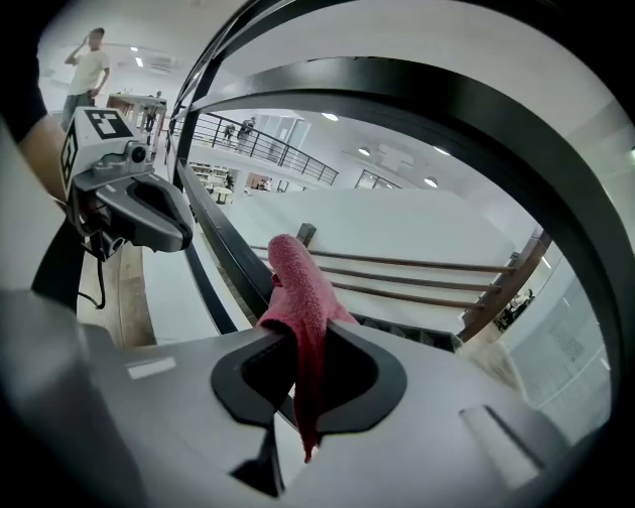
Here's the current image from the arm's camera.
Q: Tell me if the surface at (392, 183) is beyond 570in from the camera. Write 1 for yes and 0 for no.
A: 0
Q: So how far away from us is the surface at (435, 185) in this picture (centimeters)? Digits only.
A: 388.3
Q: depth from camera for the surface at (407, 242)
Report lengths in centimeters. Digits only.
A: 120.1
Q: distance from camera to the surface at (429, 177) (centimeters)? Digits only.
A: 397.6
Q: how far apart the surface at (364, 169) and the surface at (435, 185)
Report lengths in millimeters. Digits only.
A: 3533
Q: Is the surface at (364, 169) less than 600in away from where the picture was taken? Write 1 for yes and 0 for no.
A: 1
